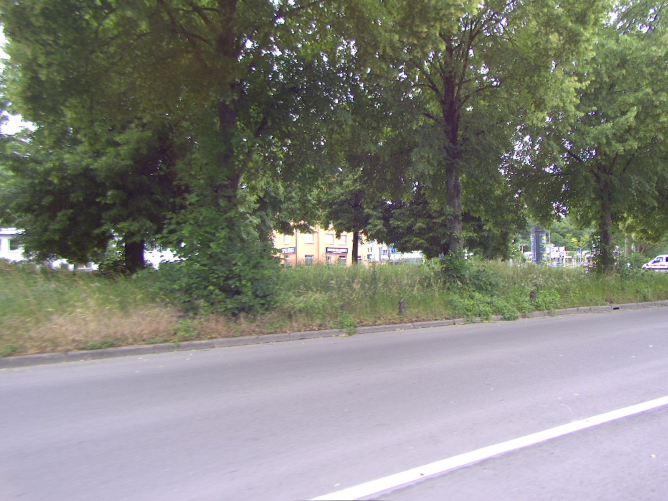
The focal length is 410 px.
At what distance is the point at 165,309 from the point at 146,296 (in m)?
1.36

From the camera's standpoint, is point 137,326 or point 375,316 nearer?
point 137,326

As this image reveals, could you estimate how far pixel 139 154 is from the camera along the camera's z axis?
46.0 feet

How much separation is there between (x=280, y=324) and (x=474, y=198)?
12722mm

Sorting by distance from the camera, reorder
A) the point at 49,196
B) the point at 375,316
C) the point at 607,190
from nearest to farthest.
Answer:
1. the point at 375,316
2. the point at 49,196
3. the point at 607,190

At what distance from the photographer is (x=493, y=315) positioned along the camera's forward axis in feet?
34.4

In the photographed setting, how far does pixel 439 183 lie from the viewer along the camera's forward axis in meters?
16.0

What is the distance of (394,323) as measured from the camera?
9022mm

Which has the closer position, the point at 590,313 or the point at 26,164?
the point at 590,313

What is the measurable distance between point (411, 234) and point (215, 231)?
68.9 feet

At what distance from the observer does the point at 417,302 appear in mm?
10893

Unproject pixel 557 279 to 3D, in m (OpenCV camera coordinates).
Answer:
(7.35, 0.92, 13.33)

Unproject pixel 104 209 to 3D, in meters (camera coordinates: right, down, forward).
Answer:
(-7.64, -1.30, 13.93)

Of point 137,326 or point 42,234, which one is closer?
point 137,326

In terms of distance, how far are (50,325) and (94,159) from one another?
9182 mm

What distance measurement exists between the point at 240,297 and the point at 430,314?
14.9 ft

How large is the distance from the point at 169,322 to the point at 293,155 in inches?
190

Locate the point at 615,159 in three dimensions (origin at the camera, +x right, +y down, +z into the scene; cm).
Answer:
(1323, -411, 1897)

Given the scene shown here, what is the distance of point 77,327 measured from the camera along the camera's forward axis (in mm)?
6645

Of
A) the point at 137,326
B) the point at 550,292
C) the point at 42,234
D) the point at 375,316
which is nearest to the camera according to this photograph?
the point at 137,326

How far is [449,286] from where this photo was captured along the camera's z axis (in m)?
11.8

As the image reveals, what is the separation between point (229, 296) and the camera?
834 centimetres

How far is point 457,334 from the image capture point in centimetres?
818
